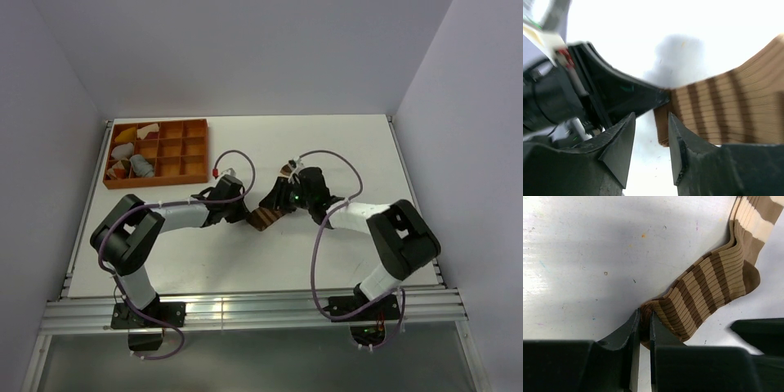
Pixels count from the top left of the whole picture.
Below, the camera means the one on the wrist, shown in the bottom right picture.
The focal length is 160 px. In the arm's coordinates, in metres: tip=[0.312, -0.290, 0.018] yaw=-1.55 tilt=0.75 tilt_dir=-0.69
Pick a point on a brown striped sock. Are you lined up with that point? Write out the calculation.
Brown striped sock: at (706, 290)
Spot straight below the gripper: (645, 313)
Gap right in the image ~ 0.075 m
Gap up in the image ~ 0.012 m
Image right, in the arm's axes = (cos(yaw), sin(yaw)) = (cos(-1.55), sin(-1.55)) = (0.021, -1.000)
Image up, in the arm's axes = (-sin(yaw), cos(yaw)) = (1.000, 0.021)
Move = gap right * image right + gap up * image up = 0.075 * (0.021, -1.000) + 0.012 * (1.000, 0.021) = (0.014, -0.075) m
New position = tip + move = (0.312, -0.290) + (0.014, -0.075) = (0.326, -0.365) m
Distance to move = sqrt(0.014**2 + (-0.075)**2) = 0.076 m
Lined up (within 0.02 m)? 0.076 >= 0.02, so no
